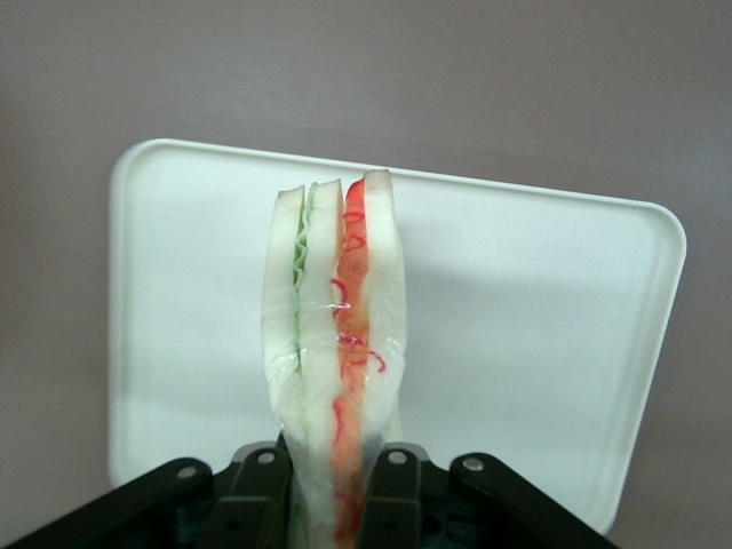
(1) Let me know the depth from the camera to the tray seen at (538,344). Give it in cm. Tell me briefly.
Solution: Depth: 31.3 cm.
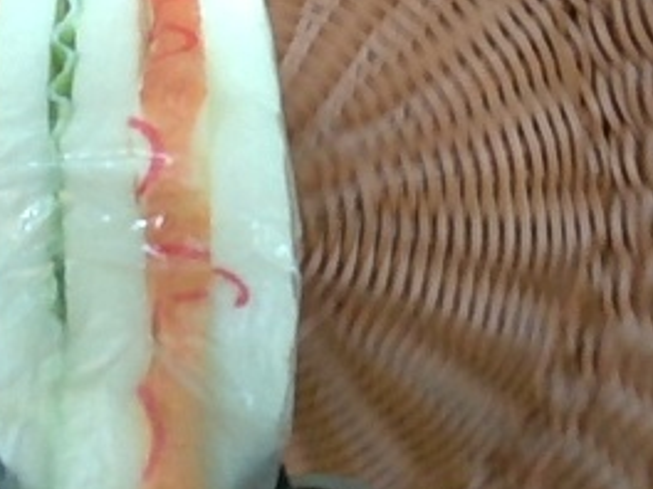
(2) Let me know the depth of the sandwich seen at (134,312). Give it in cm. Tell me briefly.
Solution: Depth: 13.2 cm.
